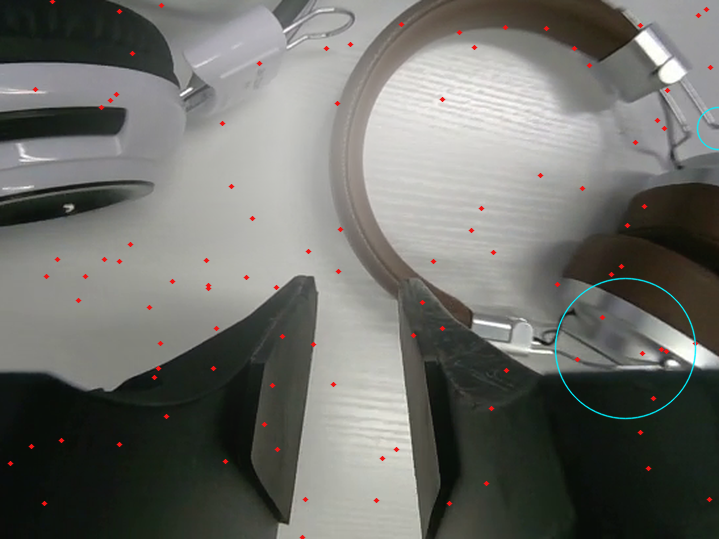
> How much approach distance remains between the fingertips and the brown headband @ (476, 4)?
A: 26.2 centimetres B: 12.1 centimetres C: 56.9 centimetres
B
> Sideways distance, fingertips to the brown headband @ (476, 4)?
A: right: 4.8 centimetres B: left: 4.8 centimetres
A
